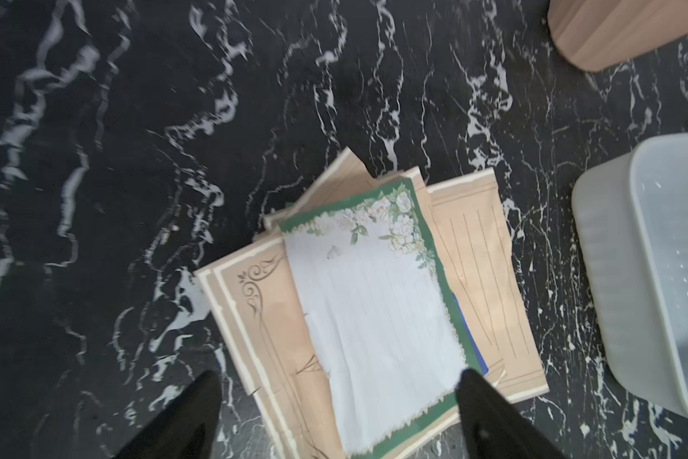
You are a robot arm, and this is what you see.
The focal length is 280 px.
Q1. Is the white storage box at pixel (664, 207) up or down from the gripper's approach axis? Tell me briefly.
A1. You'd move down.

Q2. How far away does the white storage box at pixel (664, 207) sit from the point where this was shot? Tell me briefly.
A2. It's roughly 12.4 inches from the lens.

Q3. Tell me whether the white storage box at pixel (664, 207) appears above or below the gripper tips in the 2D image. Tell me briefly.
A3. In the 2D image, the white storage box at pixel (664, 207) is above the gripper tips.

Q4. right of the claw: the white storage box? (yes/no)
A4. Yes.

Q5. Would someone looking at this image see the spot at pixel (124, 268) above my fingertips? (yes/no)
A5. Yes.

